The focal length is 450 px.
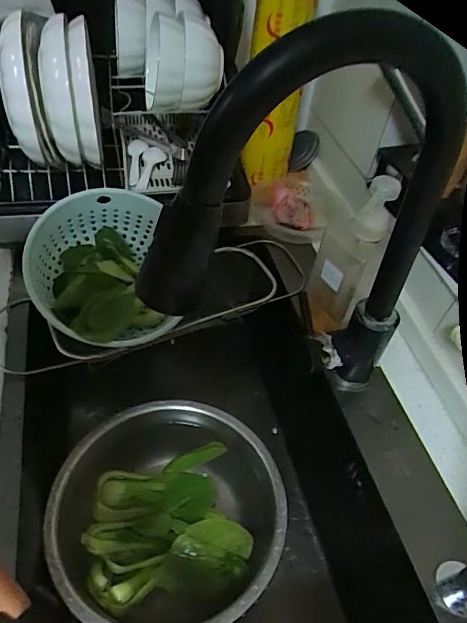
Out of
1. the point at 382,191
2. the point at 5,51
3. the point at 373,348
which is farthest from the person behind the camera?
the point at 5,51

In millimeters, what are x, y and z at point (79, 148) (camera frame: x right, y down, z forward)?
(-217, -230, 639)

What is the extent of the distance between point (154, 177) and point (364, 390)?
17.76 inches

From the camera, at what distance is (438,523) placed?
46.0cm

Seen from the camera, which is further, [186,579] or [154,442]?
[154,442]

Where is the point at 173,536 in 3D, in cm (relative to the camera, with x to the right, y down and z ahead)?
(-7.2, 26.7, 53.7)

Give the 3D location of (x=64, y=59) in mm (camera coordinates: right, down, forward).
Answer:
(-220, -328, 589)

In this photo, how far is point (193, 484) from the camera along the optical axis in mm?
588

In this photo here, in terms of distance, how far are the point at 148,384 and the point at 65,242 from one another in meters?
0.295

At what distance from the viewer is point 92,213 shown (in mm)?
620

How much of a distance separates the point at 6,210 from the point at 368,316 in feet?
1.597

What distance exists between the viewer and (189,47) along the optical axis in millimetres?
601

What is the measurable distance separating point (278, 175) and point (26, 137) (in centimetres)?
41.5

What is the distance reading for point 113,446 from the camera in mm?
617

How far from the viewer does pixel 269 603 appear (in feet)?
1.897

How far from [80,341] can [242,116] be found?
1.162ft

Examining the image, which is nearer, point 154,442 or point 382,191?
point 382,191

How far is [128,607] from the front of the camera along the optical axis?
49.7cm

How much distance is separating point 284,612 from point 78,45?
0.795m

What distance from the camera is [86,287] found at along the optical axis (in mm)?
558

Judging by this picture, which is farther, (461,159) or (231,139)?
(461,159)

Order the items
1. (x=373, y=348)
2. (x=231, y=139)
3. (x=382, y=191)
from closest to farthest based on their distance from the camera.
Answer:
(x=231, y=139) → (x=382, y=191) → (x=373, y=348)

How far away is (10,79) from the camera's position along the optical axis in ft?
1.872
